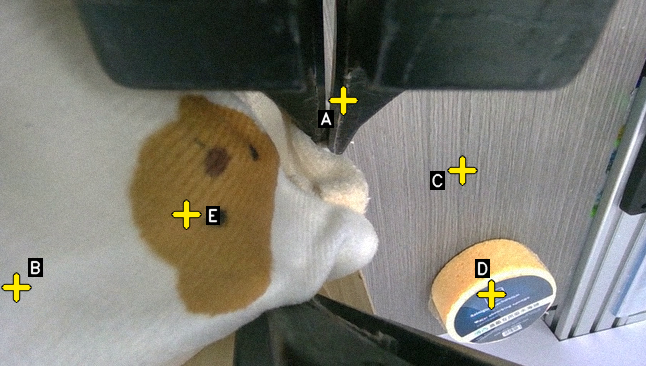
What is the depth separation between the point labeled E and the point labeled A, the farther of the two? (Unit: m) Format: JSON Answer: {"answer_m": 0.033}
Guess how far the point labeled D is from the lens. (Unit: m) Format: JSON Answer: {"answer_m": 0.290}
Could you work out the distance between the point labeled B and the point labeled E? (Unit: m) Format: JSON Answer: {"answer_m": 0.027}
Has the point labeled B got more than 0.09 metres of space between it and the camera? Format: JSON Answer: {"answer": false}
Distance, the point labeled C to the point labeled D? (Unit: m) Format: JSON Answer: {"answer_m": 0.117}
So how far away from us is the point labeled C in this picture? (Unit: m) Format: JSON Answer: {"answer_m": 0.263}
